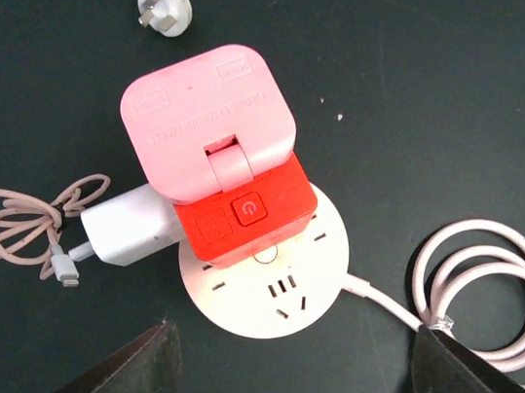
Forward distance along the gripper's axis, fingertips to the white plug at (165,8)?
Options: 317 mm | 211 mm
211 mm
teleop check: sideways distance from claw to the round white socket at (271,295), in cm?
Left by 1.6 cm
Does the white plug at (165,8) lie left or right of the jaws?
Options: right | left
left
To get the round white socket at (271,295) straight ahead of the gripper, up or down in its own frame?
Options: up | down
down
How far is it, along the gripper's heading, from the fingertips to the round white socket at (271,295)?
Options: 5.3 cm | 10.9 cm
10.9 cm
